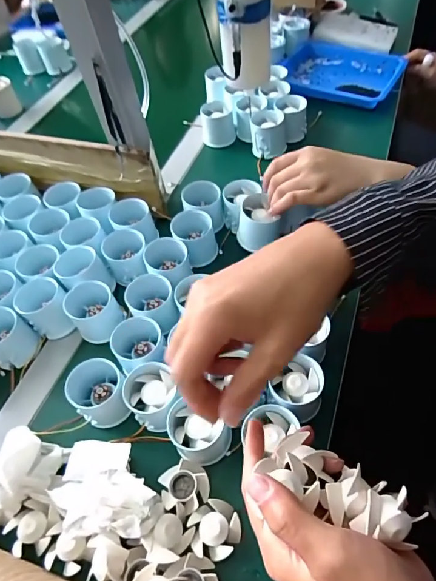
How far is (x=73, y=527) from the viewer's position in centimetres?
32.1

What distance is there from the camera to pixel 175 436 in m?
0.338

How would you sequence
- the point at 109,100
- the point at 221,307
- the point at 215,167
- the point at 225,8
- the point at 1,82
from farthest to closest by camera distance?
the point at 1,82, the point at 215,167, the point at 109,100, the point at 225,8, the point at 221,307

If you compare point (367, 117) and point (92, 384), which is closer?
point (92, 384)

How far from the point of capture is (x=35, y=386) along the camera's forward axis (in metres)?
0.457

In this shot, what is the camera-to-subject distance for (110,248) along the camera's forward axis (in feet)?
1.674

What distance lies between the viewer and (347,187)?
1.343ft

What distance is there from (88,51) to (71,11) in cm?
3.4

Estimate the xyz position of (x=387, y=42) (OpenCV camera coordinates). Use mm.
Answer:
(366, -523, 825)

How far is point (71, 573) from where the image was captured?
0.314 meters

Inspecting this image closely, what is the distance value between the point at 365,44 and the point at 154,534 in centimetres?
94.2

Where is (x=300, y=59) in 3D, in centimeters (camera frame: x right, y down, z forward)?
(17.6, -47.0, 80.9)

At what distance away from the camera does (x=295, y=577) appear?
0.691 ft

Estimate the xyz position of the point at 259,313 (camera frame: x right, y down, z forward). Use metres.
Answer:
(0.027, 0.015, 0.228)

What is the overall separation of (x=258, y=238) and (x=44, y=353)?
28.8 cm

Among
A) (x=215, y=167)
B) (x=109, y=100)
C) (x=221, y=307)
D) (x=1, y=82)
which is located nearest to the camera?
(x=221, y=307)

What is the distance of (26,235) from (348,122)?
0.568 metres

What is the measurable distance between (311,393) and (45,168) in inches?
19.10

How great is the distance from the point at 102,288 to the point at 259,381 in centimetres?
27.4

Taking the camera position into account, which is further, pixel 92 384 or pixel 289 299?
pixel 92 384

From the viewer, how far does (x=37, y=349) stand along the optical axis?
0.467 metres

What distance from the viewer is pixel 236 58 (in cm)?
43.0

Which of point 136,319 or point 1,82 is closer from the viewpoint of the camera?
point 136,319
